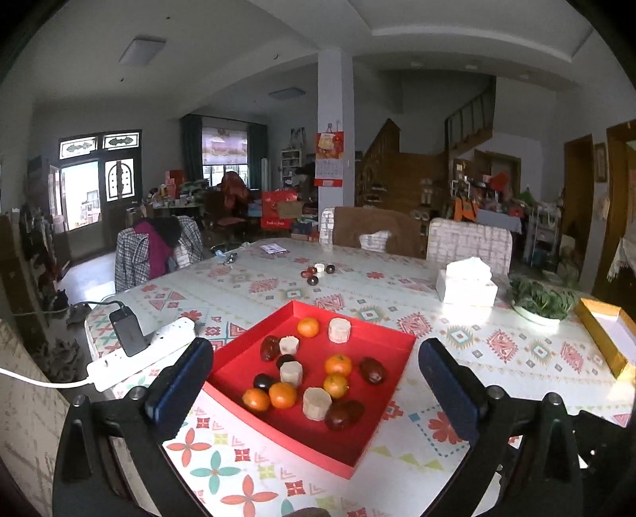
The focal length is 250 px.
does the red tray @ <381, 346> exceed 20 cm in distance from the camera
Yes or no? Yes
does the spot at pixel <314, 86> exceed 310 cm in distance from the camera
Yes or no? Yes
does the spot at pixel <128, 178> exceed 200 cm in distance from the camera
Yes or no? Yes
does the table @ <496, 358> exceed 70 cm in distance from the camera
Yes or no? No
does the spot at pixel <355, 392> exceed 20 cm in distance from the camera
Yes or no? Yes
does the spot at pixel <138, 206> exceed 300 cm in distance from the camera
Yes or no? Yes
